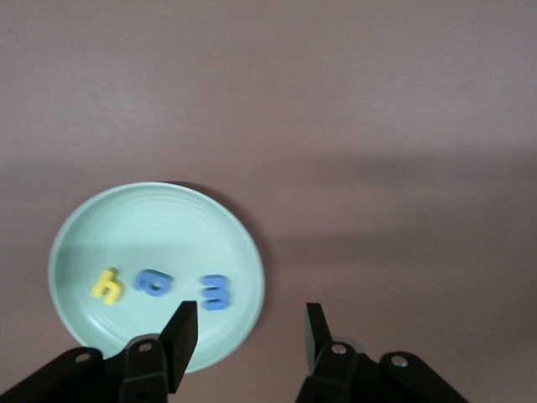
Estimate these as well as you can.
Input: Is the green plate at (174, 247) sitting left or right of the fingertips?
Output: Left
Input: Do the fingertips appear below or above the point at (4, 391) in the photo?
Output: Above
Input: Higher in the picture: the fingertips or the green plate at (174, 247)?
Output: The green plate at (174, 247)
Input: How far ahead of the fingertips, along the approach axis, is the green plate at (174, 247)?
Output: 16.1 cm
